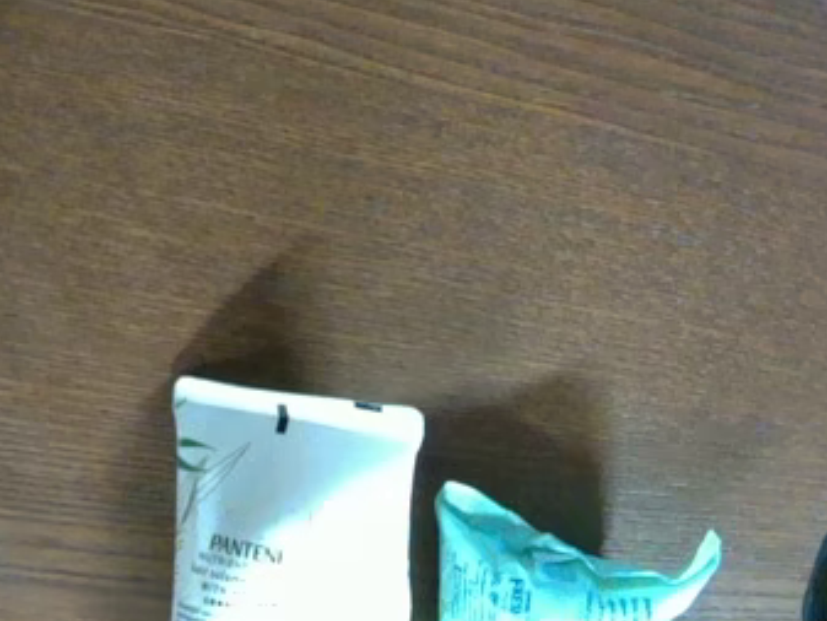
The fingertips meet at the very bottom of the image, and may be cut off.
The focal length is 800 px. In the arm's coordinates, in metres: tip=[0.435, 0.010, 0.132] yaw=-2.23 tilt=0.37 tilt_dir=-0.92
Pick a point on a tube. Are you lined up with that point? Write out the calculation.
Tube: pixel (295, 460)
Spot straight below the gripper: (317, 405)
Error right in the image ≈ -0.006 m
Error up in the image ≈ -0.013 m
Image right, in the arm's axes = (cos(yaw), sin(yaw)) = (cos(-2.23), sin(-2.23)) = (-0.612, -0.790)
Image up, in the arm's axes = (-sin(yaw), cos(yaw)) = (0.790, -0.612)
Move = error right × image right + error up × image up = -0.006 × (-0.612, -0.790) + (-0.013) × (0.790, -0.612) = (-0.007, 0.013) m
Target = tip + move = (0.435, 0.010) + (-0.007, 0.013) = (0.428, 0.023) m
Length of the move = √((-0.007)² + 0.013²) = 0.015 m
Lined up (within 0.02 m)? 0.015 < 0.02, so yes
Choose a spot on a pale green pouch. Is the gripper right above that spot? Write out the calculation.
Pale green pouch: pixel (555, 617)
Spot straight below the gripper: (317, 405)
Error right in the image ≈ 0.060 m
Error up in the image ≈ -0.053 m
Image right, in the arm's axes = (cos(yaw), sin(yaw)) = (cos(-2.23), sin(-2.23)) = (-0.612, -0.790)
Image up, in the arm's axes = (-sin(yaw), cos(yaw)) = (0.790, -0.612)
Move = error right × image right + error up × image up = 0.060 × (-0.612, -0.790) + (-0.053) × (0.790, -0.612) = (-0.079, -0.015) m
Target = tip + move = (0.435, 0.010) + (-0.079, -0.015) = (0.356, -0.005) m
Length of the move = √((-0.079)² + (-0.015)²) = 0.080 m
Lined up (within 0.02 m)? 0.080 ≥ 0.02, so no
